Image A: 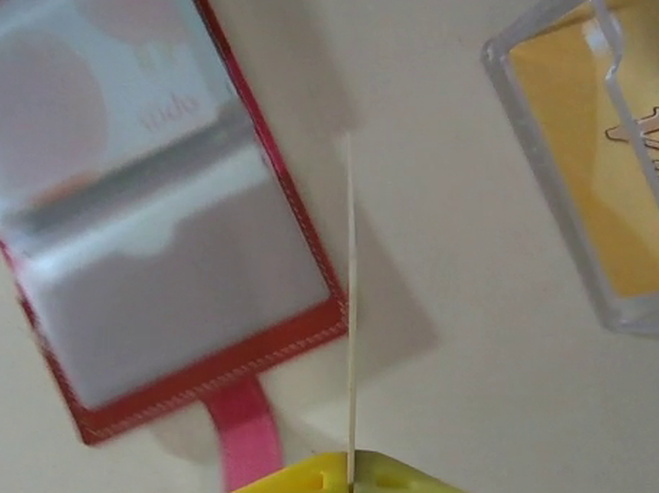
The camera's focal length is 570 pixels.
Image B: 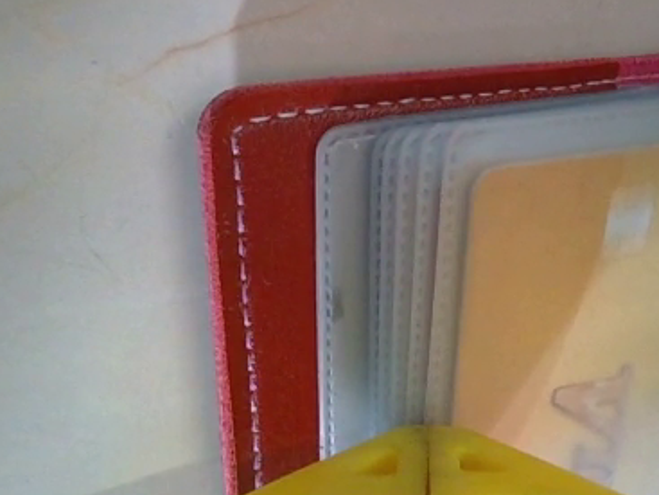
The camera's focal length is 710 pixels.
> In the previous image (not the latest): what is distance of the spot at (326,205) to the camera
19.2 cm
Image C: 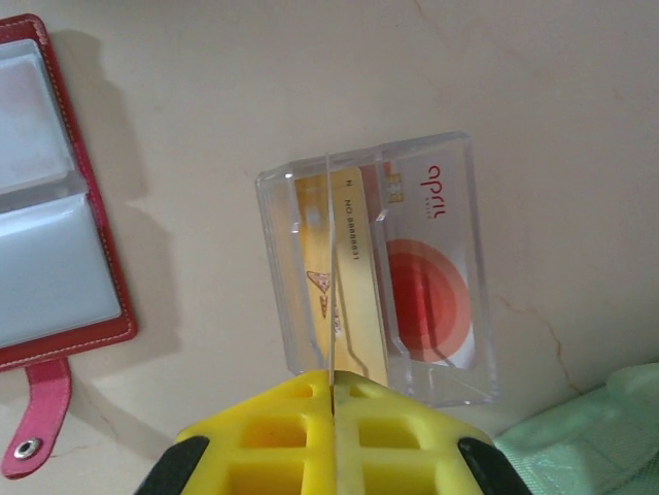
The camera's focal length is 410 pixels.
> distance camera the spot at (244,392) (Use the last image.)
21.2 cm
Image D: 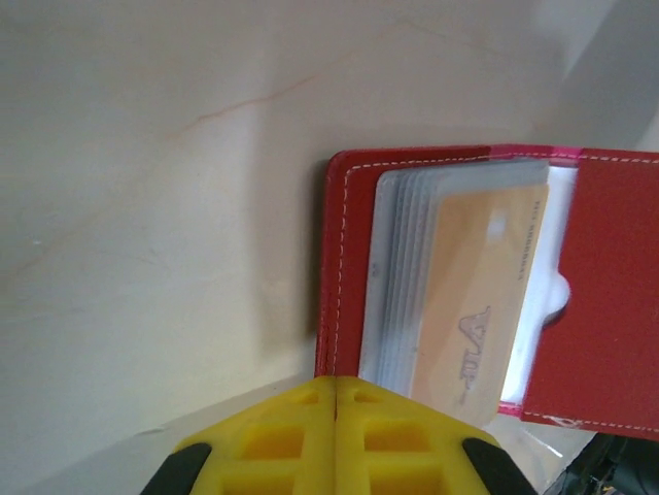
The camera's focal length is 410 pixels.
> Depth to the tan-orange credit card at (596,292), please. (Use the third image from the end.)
9.4 cm
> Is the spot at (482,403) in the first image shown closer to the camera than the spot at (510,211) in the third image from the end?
No
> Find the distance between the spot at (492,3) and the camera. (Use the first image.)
18.4 cm
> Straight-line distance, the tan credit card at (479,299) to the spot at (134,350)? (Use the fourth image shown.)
8.0 cm
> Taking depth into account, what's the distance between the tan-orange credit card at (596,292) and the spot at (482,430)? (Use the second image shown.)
2.4 cm
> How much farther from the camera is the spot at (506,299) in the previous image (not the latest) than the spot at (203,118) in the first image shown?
2.9 cm
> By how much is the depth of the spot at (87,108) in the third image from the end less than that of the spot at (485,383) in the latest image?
4.9 cm
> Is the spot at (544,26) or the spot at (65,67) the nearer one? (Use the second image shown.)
The spot at (65,67)
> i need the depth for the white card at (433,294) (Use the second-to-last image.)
15.9 cm
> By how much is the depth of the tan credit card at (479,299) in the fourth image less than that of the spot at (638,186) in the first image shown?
5.6 cm
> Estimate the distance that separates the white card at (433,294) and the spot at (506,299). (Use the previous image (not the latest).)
7.6 cm
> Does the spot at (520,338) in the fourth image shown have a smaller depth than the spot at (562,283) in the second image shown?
No
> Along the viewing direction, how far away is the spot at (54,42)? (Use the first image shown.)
18.7 cm
